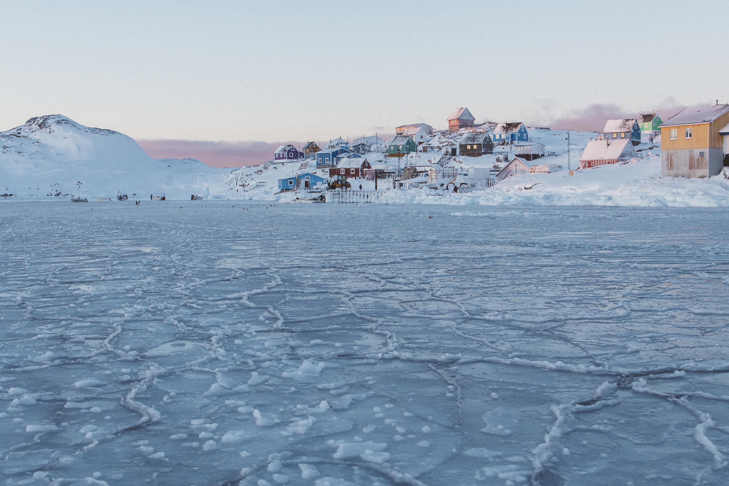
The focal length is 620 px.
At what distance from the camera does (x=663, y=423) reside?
355cm

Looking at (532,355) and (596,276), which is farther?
(596,276)

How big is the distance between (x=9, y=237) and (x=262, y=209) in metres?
29.5

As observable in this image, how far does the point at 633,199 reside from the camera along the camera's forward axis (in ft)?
139

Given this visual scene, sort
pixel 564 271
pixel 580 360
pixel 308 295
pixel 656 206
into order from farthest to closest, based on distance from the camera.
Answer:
pixel 656 206 → pixel 564 271 → pixel 308 295 → pixel 580 360

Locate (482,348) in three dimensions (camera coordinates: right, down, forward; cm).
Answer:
(104, 92, 539)

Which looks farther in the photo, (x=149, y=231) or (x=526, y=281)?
(x=149, y=231)

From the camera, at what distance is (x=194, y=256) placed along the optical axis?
13552 millimetres

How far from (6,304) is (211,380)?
15.4 feet

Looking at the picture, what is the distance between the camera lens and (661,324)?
607cm

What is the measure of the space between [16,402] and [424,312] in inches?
161

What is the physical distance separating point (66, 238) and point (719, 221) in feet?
76.4

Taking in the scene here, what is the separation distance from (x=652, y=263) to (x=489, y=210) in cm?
2668

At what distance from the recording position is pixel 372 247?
49.7 ft

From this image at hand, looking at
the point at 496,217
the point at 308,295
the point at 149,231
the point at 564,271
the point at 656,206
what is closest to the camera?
the point at 308,295

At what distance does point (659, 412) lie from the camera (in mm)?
3727

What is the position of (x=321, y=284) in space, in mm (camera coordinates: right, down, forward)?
(-636, 624, 9309)

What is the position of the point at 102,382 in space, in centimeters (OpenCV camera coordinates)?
(-192, 102, 464)

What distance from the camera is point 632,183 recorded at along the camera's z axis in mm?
47359

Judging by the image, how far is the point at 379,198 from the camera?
70.5 meters

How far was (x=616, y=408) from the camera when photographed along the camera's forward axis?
3.82 metres

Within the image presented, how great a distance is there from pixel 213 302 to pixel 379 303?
2.10 meters

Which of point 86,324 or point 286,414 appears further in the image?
point 86,324
